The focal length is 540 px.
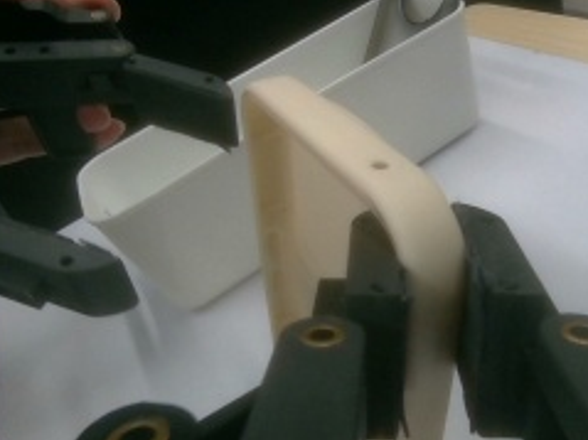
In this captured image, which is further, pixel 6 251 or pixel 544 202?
pixel 544 202

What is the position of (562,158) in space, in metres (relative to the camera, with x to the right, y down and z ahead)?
(0.177, -0.041, 0.330)

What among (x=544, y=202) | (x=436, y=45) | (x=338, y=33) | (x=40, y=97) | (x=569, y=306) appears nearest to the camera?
(x=40, y=97)

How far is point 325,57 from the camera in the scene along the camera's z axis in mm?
411

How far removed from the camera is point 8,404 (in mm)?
378

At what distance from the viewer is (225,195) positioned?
1.079 ft

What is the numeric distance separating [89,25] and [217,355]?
0.193m

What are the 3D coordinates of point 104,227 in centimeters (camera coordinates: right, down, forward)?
(-10.3, 0.4, 31.5)

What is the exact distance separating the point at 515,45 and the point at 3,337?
0.485 m

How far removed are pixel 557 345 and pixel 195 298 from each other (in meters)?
0.314

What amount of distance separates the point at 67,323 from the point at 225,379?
16.5 cm

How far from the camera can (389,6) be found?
398 millimetres

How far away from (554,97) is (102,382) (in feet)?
1.223

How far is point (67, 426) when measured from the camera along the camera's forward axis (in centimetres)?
34.0

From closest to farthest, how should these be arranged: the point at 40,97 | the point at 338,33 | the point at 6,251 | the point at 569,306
1. the point at 6,251
2. the point at 40,97
3. the point at 569,306
4. the point at 338,33

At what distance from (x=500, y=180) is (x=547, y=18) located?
290 mm

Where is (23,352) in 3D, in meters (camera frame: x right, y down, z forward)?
(-0.190, 0.095, 0.414)

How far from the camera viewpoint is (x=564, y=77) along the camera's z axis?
1.292ft

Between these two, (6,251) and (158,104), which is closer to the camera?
(6,251)

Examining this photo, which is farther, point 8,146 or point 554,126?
point 554,126

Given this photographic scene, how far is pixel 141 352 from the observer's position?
36.0 centimetres

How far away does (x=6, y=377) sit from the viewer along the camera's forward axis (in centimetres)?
40.1

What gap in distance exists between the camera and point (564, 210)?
0.297 m
